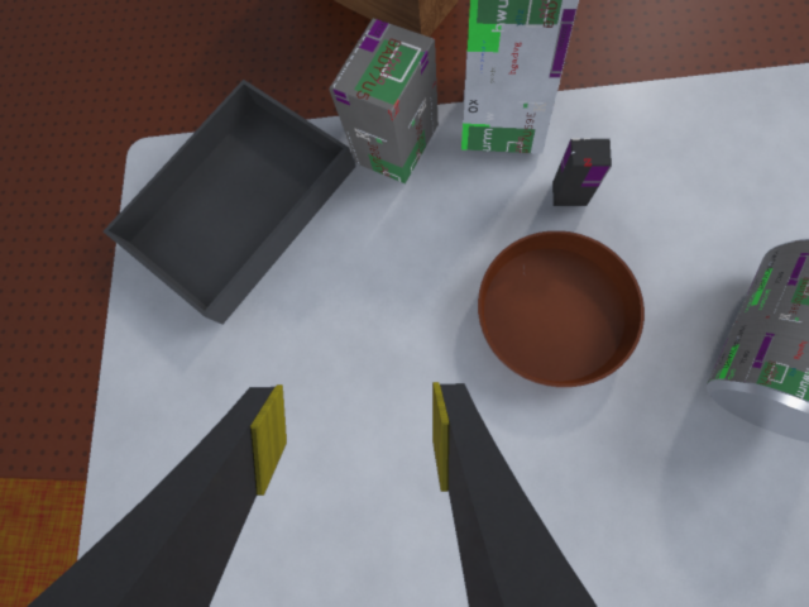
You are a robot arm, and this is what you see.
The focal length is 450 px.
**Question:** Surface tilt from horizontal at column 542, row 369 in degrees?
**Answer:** about 0°

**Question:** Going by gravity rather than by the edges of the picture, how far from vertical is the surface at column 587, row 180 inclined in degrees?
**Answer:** about 0°

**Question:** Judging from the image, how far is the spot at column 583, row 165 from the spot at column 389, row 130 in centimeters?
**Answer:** about 13.4 centimetres

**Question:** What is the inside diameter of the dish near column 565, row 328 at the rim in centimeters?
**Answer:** about 11.0 centimetres

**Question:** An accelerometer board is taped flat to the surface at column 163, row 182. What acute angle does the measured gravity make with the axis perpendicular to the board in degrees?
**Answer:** about 89°

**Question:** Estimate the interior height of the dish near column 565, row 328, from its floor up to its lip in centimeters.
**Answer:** about 2.1 centimetres

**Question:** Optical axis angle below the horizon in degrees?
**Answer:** about 74°

